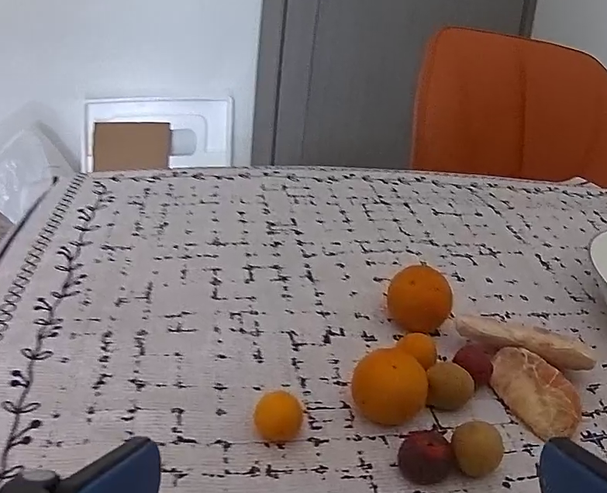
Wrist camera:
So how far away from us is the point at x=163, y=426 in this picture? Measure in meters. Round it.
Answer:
0.26 meters from the camera.
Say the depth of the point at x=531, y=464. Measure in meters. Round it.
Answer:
The point at x=531, y=464 sits about 0.26 meters away.
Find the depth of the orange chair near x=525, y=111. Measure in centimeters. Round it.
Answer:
That's 92 centimeters.
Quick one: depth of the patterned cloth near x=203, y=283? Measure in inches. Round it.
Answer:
It's 15 inches away.
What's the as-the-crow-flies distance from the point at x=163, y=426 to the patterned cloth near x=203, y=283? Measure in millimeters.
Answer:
Roughly 133 millimeters.
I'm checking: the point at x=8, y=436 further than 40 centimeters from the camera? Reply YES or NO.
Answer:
NO
